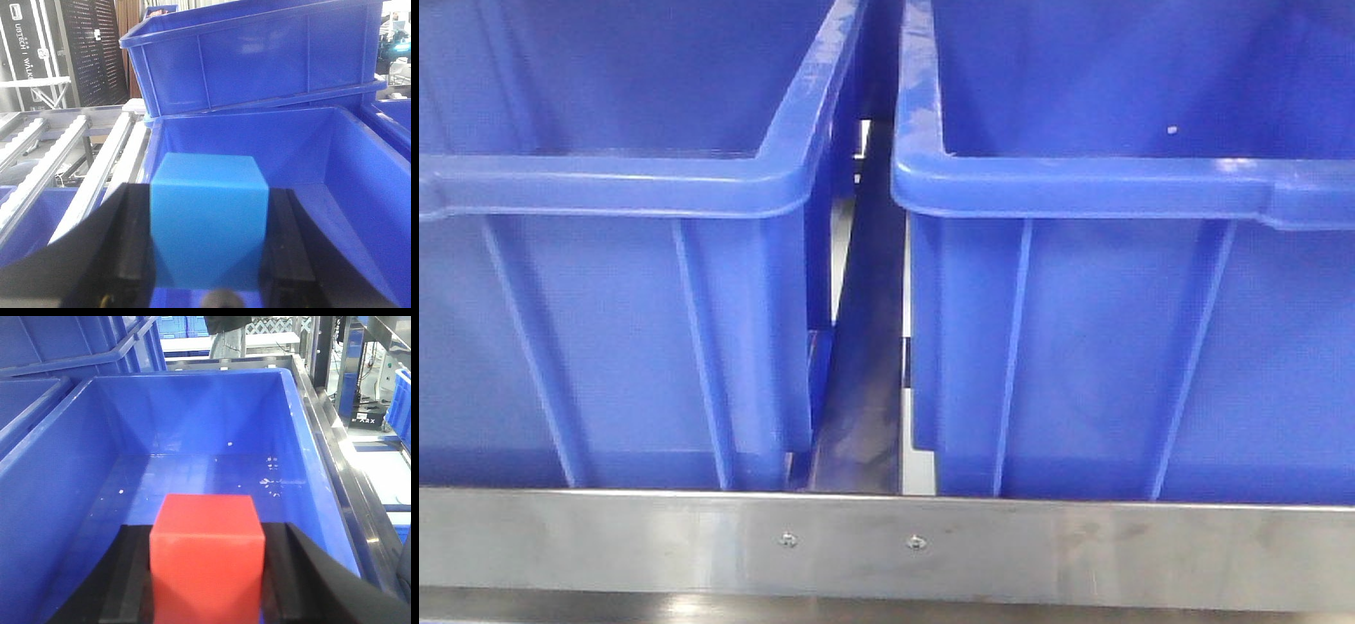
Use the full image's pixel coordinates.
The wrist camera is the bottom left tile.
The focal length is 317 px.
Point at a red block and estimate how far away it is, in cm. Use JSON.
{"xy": [205, 554], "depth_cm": 9.4}
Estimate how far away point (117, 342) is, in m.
0.593
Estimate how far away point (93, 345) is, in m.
0.555
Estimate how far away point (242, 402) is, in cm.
56.0
